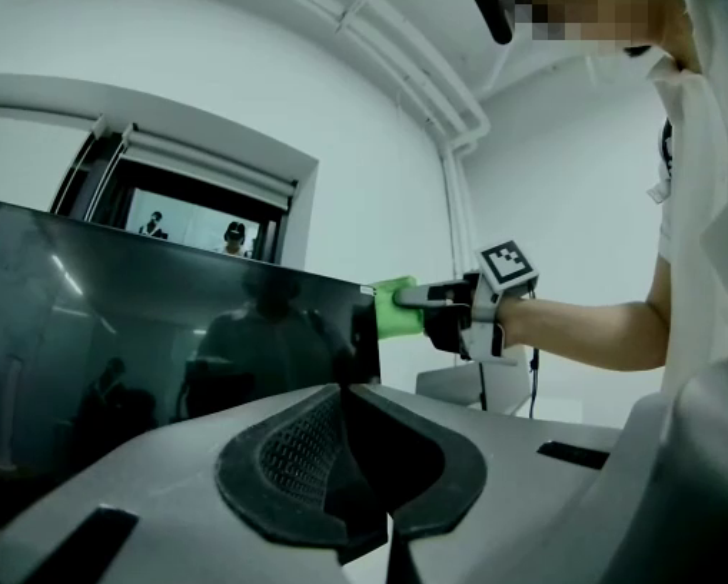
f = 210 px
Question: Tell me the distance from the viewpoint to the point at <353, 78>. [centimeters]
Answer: That's 101.5 cm.

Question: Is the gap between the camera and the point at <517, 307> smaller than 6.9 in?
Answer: nope

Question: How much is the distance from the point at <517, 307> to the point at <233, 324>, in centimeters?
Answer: Roughly 32.2 cm.

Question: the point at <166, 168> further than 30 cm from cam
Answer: yep

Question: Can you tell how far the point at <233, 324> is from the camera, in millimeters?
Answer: Looks like 185 mm.

